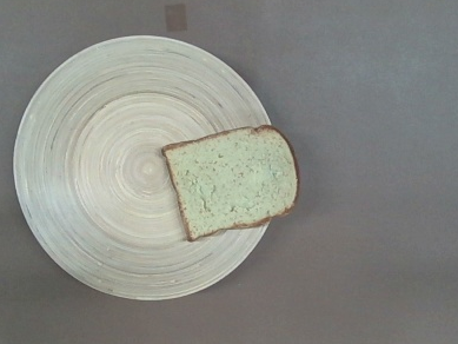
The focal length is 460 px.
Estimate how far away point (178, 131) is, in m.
0.539
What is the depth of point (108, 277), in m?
0.547
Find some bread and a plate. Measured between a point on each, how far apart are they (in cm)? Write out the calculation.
Bread: at (236, 177), depth ≈ 50.9 cm
Plate: at (97, 194), depth ≈ 55.0 cm
Difference across the image ≈ 16.5 cm
Depth difference = 55.0 - 50.9 = 4.1 cm
Straight-line distance = √(difference across the image² + depth difference²) = √(16.5² + 4.1²) = 17.0 cm
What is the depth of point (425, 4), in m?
0.524
